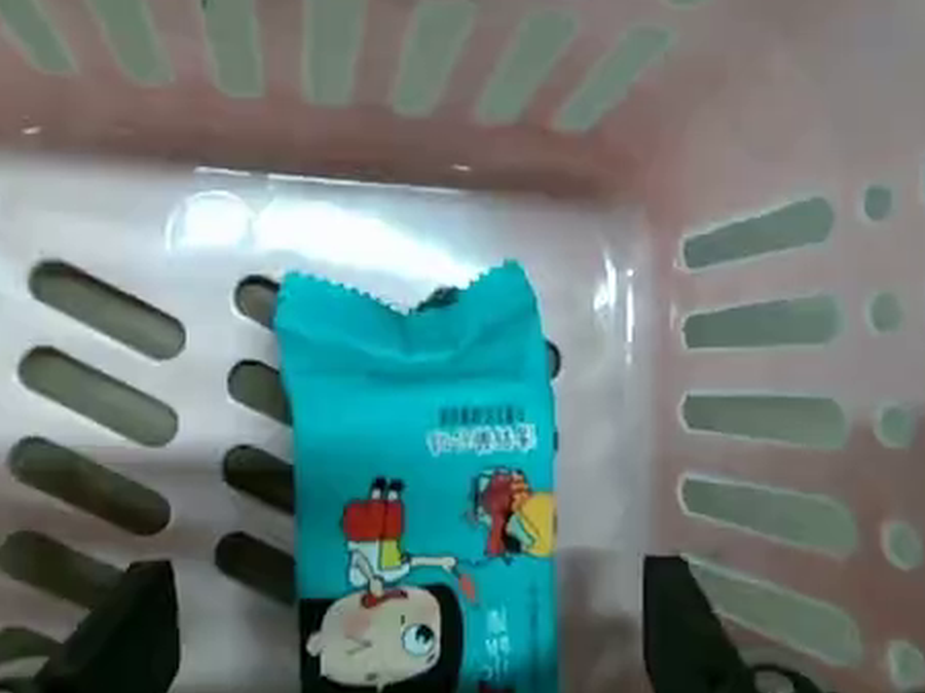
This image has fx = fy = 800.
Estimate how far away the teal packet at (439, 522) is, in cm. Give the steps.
Actual span: about 4.4 cm
Opposite edges: (300, 529), (554, 517)
Span in pixels = sqrt((554 - 300)^2 + (529 - 517)^2) = 254 px
Distance = focal length * actual span / span in pixels = 800 * 4.4 / 254 = 13.9 cm
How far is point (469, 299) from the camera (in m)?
0.16
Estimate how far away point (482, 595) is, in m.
0.14
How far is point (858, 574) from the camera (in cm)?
10.7
